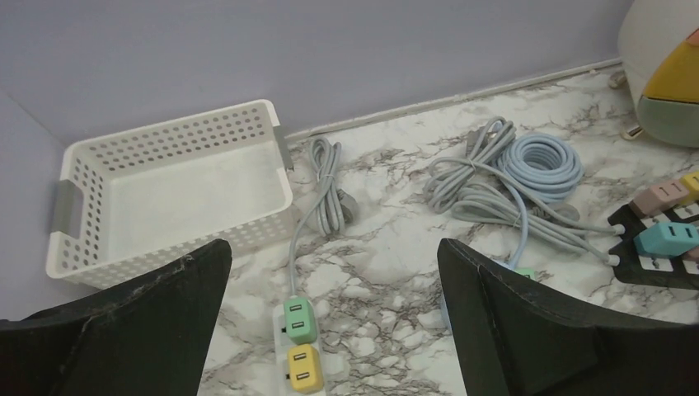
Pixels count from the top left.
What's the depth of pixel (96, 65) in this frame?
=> Approx. 0.439 m.
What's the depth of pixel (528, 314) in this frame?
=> Approx. 0.078 m.
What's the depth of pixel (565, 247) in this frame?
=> Approx. 0.457 m.
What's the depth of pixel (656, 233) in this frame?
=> Approx. 0.406 m.
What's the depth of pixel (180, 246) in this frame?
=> Approx. 0.428 m.
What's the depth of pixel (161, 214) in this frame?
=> Approx. 0.536 m.
